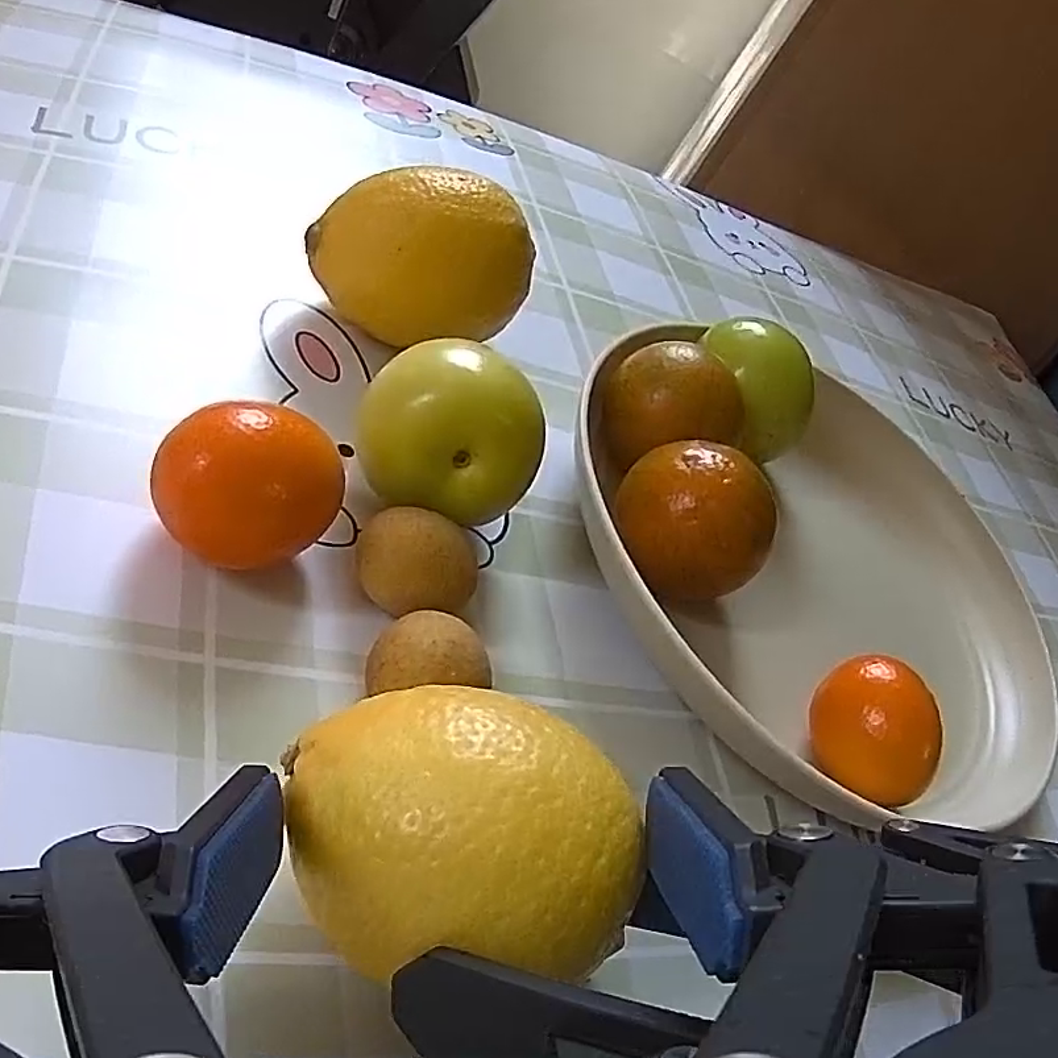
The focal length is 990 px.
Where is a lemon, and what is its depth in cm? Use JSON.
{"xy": [444, 817], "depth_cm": 13.5}
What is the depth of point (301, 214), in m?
0.315
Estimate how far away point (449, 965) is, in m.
0.127
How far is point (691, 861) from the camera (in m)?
0.120
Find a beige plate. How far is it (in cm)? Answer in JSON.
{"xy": [883, 561], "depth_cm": 33.0}
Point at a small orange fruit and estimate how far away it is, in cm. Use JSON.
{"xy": [692, 507], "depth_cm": 24.1}
